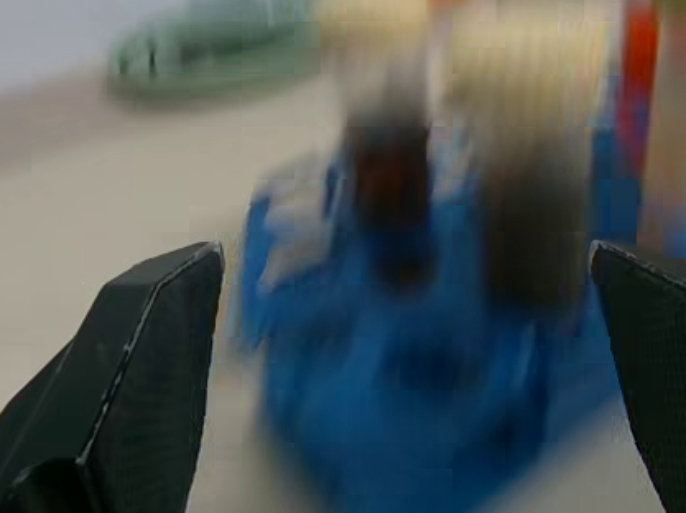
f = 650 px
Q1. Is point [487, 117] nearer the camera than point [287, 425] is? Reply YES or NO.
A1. YES.

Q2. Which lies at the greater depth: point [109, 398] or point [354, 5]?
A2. point [354, 5]

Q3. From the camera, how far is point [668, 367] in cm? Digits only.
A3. 7.9

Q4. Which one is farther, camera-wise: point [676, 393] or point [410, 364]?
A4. point [410, 364]

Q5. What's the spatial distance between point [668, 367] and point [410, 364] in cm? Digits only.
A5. 9.7

